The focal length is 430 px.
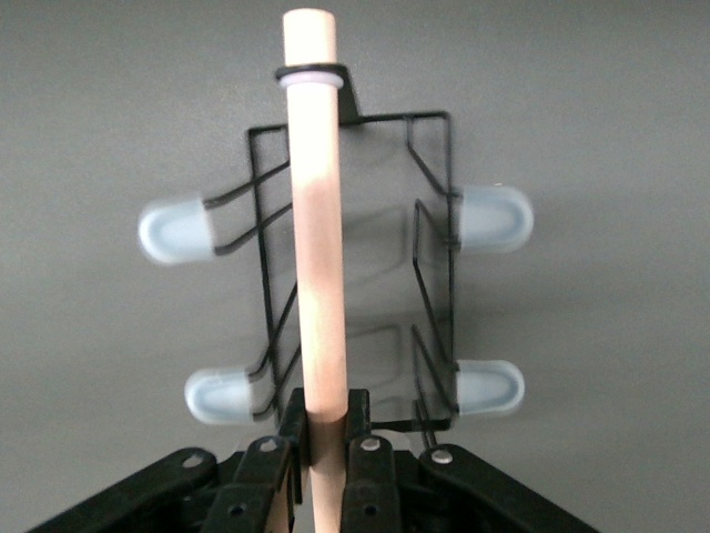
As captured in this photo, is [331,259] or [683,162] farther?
[683,162]

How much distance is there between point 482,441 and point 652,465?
0.440ft

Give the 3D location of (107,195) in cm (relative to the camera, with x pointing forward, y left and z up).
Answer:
(29.9, 17.6, 5.3)

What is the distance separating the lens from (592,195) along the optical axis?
28.8cm

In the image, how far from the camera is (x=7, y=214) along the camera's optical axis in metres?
0.304

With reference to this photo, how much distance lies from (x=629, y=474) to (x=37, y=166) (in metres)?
0.494

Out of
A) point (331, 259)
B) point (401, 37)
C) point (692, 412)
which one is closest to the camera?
point (331, 259)

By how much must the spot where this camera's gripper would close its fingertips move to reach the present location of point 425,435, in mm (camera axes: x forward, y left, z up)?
(165, -62, -64)

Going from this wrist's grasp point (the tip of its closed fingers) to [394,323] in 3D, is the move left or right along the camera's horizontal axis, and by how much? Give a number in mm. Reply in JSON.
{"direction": "right", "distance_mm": 36}

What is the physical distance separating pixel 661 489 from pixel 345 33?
409mm

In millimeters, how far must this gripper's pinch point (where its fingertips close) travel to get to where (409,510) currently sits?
60

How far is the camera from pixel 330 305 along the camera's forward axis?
0.127 meters

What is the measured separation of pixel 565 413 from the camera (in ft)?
1.059

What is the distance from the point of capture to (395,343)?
315 mm

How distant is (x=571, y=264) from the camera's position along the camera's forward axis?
29.8cm

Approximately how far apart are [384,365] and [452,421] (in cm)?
6.9

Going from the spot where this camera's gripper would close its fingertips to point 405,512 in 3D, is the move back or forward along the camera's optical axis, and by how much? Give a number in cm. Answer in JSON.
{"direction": "back", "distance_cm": 5.6}

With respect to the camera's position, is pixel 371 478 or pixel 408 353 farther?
pixel 408 353

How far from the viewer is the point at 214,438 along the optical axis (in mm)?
337

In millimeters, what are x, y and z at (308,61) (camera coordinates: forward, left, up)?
(109, 13, 53)

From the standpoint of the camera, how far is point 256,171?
29.2 cm

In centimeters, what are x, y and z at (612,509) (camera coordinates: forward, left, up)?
(33.9, -20.3, -18.9)

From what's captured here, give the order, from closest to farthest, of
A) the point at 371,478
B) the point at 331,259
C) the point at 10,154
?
the point at 371,478 < the point at 331,259 < the point at 10,154

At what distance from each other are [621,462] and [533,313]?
0.144 metres

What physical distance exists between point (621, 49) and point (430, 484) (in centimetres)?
29.1

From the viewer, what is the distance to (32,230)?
0.306 m

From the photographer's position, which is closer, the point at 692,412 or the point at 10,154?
the point at 10,154
